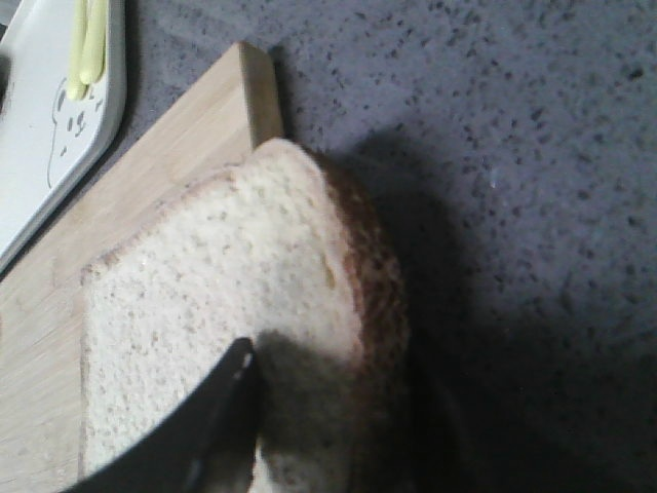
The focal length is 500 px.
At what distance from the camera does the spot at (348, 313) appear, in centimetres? 10.3 centimetres.
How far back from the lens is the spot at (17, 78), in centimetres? Somewhere near 48.2 centimetres.
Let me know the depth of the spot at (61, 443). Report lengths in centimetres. The camera is 23.3 centimetres from the spot at (61, 443).
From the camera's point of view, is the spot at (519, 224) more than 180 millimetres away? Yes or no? no
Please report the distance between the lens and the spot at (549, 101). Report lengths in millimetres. It's roughly 115 millimetres from the lens.
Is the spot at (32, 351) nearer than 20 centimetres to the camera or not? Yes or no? no
